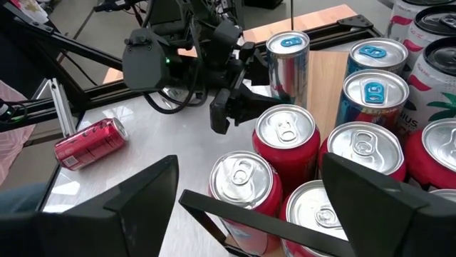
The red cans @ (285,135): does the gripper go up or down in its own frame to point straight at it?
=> down
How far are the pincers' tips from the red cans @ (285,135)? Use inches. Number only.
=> 4.2
